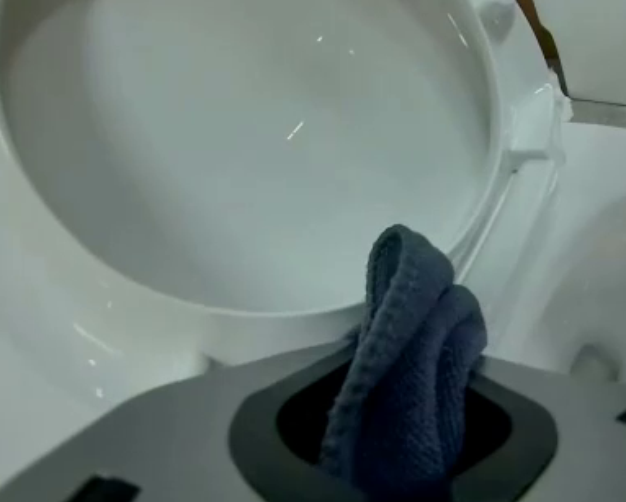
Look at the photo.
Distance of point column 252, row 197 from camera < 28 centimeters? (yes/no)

yes

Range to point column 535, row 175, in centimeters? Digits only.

11

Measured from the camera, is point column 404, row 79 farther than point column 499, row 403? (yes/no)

yes

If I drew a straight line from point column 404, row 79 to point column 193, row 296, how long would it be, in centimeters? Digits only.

18

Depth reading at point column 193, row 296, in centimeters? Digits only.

12

